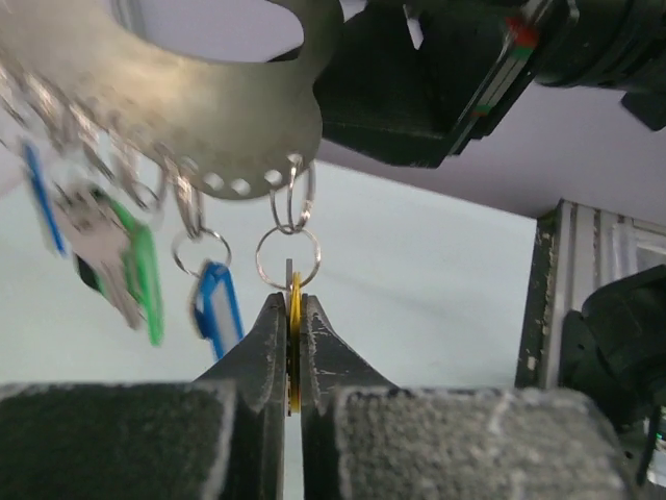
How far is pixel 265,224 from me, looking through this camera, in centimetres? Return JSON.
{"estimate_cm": 60}
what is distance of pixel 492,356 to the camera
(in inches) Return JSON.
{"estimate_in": 19}
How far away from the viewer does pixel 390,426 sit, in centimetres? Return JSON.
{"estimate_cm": 3}
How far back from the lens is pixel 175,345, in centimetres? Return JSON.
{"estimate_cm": 46}
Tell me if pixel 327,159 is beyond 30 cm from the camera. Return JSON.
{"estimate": true}
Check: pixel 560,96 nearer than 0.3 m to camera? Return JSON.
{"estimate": false}
